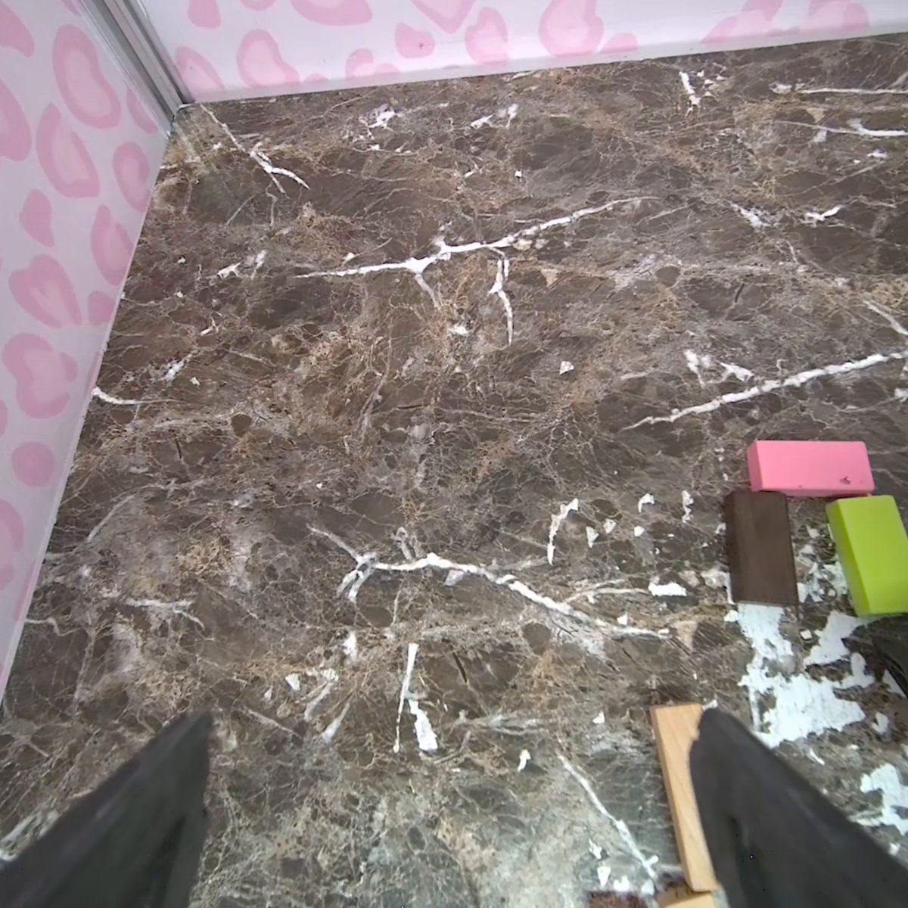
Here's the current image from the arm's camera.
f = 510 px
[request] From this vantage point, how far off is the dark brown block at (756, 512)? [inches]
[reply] 11.6in.
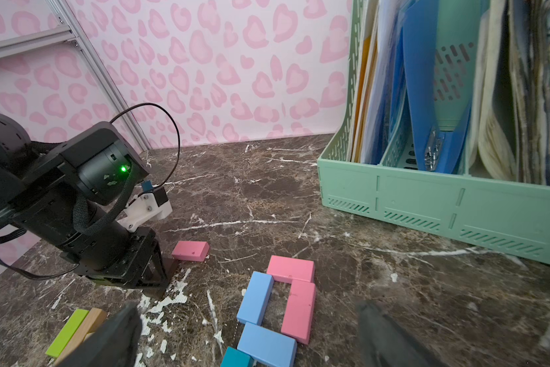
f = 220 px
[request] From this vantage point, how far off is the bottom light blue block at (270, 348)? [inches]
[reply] 9.4in.
